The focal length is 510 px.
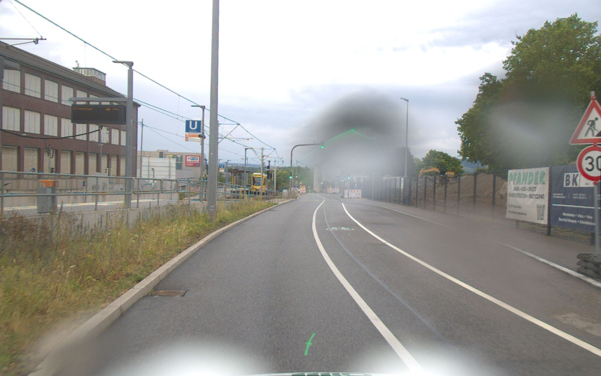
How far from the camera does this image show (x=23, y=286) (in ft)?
18.7

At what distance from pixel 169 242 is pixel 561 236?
1121cm

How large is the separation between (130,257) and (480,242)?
9.23 meters

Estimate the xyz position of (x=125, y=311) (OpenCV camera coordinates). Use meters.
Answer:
(-2.13, 1.43, 5.97)

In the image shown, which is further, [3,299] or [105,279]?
[105,279]

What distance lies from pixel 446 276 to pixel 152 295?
4.85 metres

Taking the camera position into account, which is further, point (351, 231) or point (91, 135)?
point (91, 135)

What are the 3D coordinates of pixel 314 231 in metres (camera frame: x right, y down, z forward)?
(0.29, 1.48, 16.79)

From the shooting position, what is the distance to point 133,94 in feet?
51.1

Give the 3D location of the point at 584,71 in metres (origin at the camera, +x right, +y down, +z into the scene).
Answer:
(31.44, -12.20, 57.00)

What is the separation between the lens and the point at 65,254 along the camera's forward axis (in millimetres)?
8327

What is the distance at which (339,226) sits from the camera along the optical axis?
1885 cm

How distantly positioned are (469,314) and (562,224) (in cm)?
1045

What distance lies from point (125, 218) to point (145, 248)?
329cm

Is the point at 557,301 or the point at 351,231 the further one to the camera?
the point at 351,231

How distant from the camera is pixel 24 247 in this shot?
8788 mm

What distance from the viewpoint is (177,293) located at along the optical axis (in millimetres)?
7329

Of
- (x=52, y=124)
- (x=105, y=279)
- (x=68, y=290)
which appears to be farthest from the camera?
(x=52, y=124)

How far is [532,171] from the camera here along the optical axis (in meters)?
17.1

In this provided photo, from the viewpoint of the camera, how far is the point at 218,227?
56.4 ft

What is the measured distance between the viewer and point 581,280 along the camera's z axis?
8.11 m

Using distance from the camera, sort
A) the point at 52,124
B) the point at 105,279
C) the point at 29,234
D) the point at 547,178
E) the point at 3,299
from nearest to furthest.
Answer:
the point at 3,299, the point at 105,279, the point at 29,234, the point at 547,178, the point at 52,124

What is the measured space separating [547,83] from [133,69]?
55986 mm
